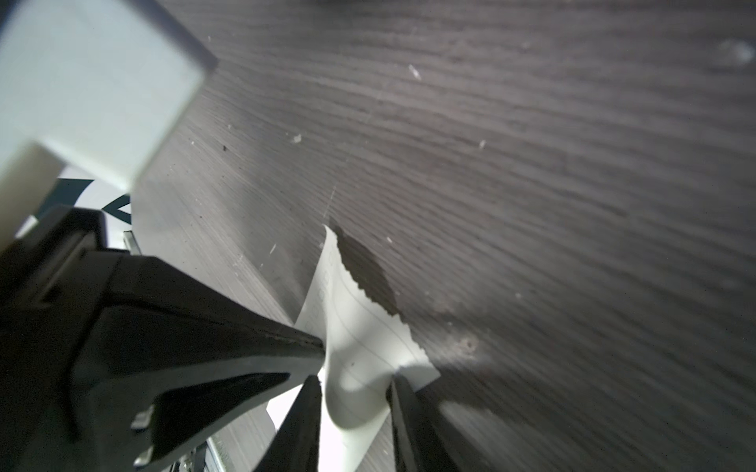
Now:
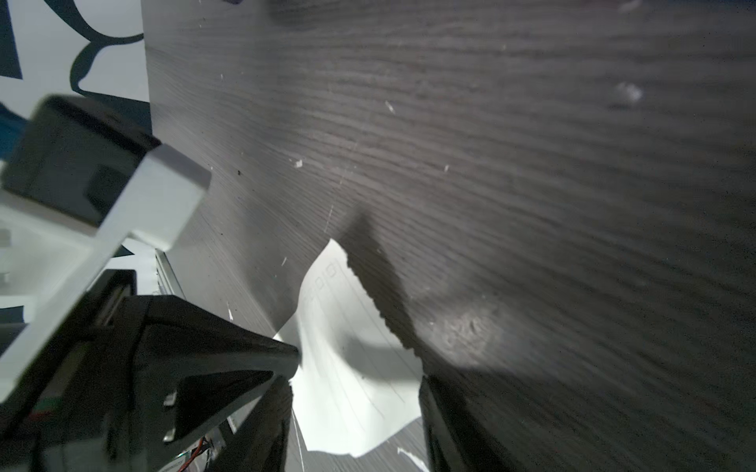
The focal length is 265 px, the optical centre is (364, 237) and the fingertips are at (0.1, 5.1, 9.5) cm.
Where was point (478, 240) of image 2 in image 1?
[518, 229]
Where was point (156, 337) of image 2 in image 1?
[118, 328]
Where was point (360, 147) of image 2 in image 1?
[374, 119]
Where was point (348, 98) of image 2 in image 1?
[362, 62]
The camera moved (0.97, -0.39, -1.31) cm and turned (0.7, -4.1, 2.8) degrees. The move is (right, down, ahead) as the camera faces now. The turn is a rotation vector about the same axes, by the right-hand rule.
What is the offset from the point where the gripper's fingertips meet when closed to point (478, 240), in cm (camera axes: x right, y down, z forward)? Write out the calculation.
Same point in image 1: (518, 229)
Lens distortion: small
With the camera's turn undone = (518, 229) rotated by (-0.7, 4.1, -2.8) degrees = (544, 224)
Disparity in x = 544 - 478 = 66 px
Pixels from centre = 544 - 364 = 180 px
Depth = (focal length * move right - pixels from centre * move ahead) / disparity = (265 * 0.97 - 180 * (-1.31)) / 66 = (257.05 - (-235.8)) / 66 = 492.85 / 66 = 7.5 cm
Right of the camera = (x - centre x) * depth / focal length = (478 - 364) * 7.5 / 265 = 3.2 cm
Down from the camera = (y - centre y) * depth / focal length = (240 - 237) * 7.5 / 265 = 0.1 cm
From the fingertips = (right, down, depth) - fingertips = (3.2, 0.1, 7.5) - (0.1, 5.1, 9.5) = (3.1, -5.0, -2.0) cm
Is that point where the fingertips would close? no
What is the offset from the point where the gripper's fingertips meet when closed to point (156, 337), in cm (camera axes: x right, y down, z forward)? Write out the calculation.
Same point in image 1: (118, 328)
Lens distortion: small
With the camera's turn undone = (118, 328) rotated by (-0.7, 4.1, -2.8) degrees = (155, 337)
Disparity in x = 155 - 156 = -1 px, too small to triangulate
Depth by eye: about 11.9 cm
Right of the camera: about -9.3 cm
Down from the camera: about 4.2 cm
From the fingertips = (right, down, depth) - fingertips = (-9.3, 4.2, 11.9) - (0.1, 5.1, 9.5) = (-9.4, -0.9, 2.4) cm
Is that point where the fingertips would close? no
